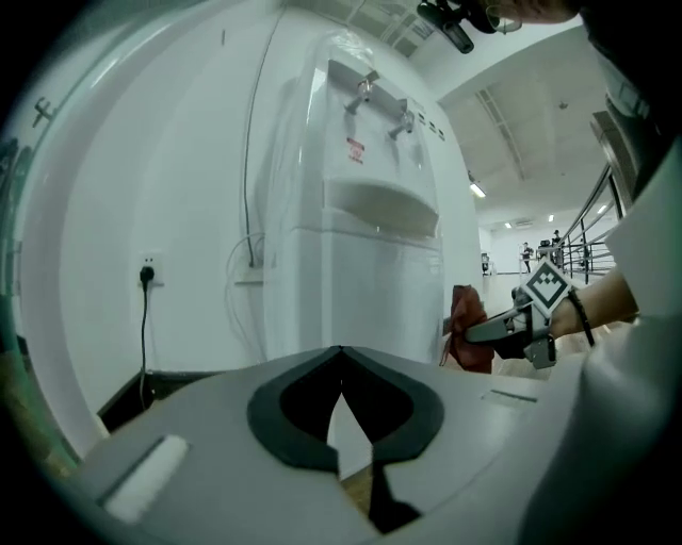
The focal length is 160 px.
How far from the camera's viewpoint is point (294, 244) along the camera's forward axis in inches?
5.48

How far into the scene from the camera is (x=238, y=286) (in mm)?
365

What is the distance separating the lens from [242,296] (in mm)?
369

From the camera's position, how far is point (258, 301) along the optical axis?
387 mm

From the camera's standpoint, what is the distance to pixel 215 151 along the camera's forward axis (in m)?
0.325

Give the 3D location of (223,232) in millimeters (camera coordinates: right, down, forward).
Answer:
(-295, -96, 350)

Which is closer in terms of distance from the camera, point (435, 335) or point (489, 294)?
point (435, 335)

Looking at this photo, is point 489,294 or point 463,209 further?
point 489,294

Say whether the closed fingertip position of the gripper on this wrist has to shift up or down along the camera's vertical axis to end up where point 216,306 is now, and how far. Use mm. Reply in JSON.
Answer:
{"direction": "down", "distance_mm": 35}

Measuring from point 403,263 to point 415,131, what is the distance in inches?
13.33

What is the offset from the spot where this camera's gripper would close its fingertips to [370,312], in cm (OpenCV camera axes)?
(2.5, -0.8, 6.1)

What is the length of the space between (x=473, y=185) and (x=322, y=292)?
5.431 meters

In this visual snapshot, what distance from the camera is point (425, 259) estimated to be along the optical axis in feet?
0.774

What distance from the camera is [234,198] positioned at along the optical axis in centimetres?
36.1

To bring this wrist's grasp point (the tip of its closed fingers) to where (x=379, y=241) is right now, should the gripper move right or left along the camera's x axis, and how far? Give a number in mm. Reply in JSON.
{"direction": "right", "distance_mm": 38}

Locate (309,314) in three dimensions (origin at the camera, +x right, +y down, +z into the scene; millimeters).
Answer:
(-27, 39, 139)

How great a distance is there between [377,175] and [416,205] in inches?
3.69

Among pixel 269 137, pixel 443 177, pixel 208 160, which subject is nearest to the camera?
pixel 208 160

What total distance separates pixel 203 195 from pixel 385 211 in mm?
452

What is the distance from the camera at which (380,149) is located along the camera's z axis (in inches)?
9.62

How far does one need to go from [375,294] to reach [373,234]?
6.7 cm

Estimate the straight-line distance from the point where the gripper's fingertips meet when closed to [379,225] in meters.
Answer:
0.133

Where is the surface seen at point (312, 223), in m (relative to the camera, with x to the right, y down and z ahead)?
(-0.025, -0.044, 0.144)

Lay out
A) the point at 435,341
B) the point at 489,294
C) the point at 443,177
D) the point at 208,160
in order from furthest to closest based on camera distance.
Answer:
the point at 489,294
the point at 443,177
the point at 208,160
the point at 435,341

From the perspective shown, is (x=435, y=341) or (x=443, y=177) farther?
(x=443, y=177)

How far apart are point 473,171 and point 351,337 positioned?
5611 millimetres

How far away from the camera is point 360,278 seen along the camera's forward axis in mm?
165
